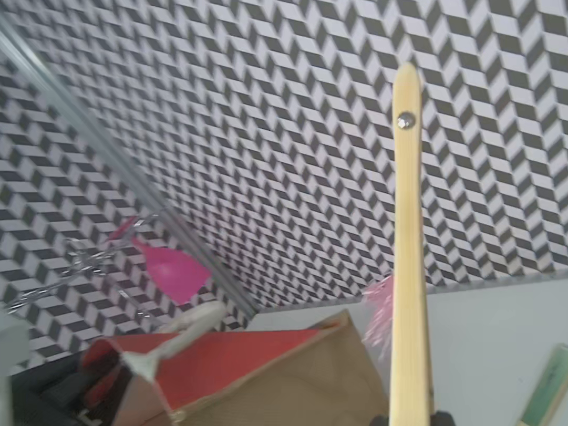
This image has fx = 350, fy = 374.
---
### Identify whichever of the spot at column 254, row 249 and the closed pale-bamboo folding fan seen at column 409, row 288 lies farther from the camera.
spot at column 254, row 249

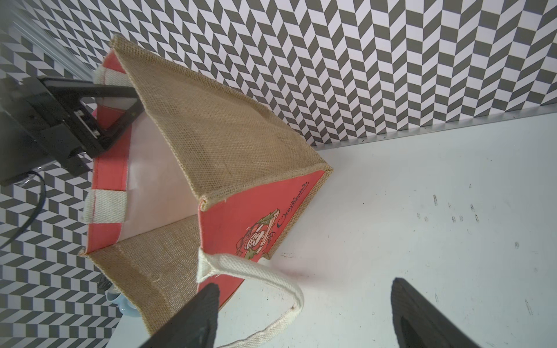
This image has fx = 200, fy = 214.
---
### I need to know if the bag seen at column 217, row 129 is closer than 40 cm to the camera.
yes

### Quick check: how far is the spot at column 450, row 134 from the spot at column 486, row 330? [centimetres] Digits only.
34.2

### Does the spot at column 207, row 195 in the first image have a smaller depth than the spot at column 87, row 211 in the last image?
no

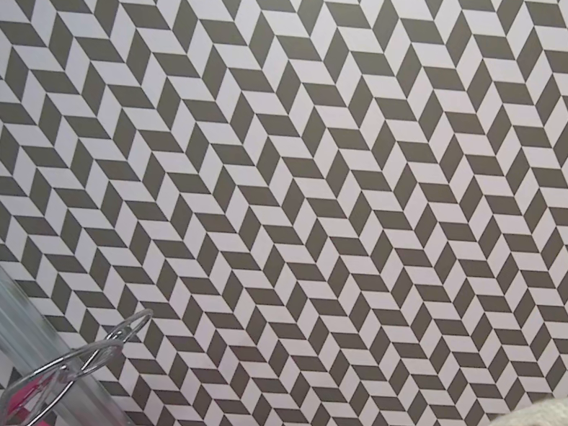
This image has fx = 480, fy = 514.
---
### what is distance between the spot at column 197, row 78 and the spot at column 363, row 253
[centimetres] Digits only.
20.1

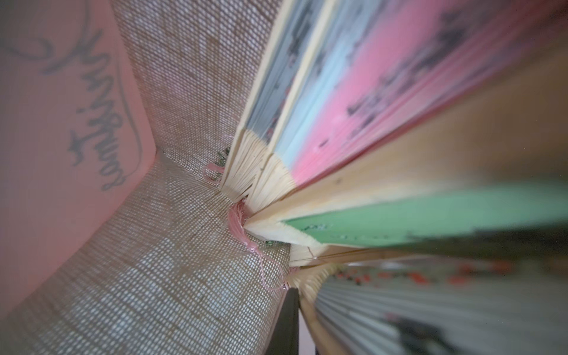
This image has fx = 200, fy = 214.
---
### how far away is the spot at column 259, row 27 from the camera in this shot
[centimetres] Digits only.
6.8

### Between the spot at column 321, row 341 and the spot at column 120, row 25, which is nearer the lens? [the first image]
spot at column 321, row 341

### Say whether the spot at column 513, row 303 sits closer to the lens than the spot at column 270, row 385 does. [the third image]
yes

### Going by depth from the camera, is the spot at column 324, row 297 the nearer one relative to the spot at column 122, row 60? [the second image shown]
no

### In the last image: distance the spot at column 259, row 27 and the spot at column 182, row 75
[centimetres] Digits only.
4.8

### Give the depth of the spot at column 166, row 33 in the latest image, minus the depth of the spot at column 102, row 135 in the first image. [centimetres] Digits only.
-70.4

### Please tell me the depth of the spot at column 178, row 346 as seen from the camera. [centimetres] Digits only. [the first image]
32.4

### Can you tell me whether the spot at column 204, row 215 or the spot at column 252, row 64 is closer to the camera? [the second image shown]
spot at column 204, row 215

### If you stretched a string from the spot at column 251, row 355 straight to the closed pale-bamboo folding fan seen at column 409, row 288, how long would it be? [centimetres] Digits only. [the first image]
26.6

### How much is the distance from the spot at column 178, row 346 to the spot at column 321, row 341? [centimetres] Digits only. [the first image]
13.2

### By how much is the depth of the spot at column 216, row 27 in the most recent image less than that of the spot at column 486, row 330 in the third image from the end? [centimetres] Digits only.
17.5

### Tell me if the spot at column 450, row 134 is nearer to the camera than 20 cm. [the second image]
no

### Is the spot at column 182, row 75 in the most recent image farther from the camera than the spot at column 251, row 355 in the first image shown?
no

